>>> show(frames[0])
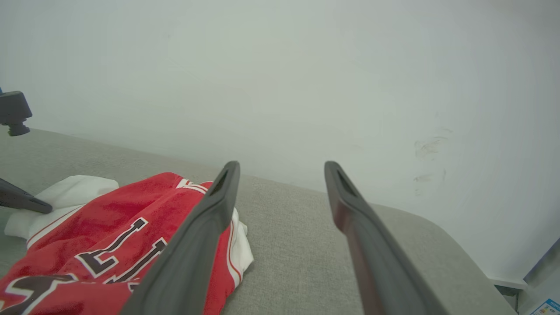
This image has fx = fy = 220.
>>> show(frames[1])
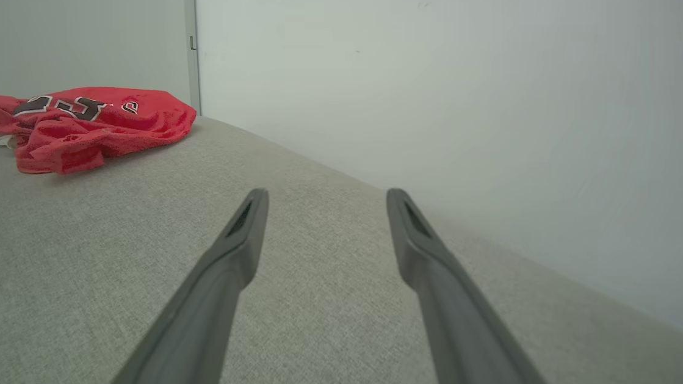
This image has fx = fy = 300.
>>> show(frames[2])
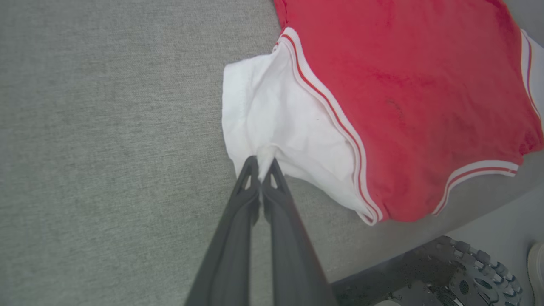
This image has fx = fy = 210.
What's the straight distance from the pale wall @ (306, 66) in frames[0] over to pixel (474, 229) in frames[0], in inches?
27.6

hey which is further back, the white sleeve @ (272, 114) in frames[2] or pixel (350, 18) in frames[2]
pixel (350, 18) in frames[2]

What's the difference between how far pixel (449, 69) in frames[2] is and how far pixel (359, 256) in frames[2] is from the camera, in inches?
1.8

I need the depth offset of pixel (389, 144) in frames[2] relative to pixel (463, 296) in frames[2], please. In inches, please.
-4.9

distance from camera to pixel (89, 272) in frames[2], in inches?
4.6

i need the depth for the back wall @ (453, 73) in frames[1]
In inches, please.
18.7

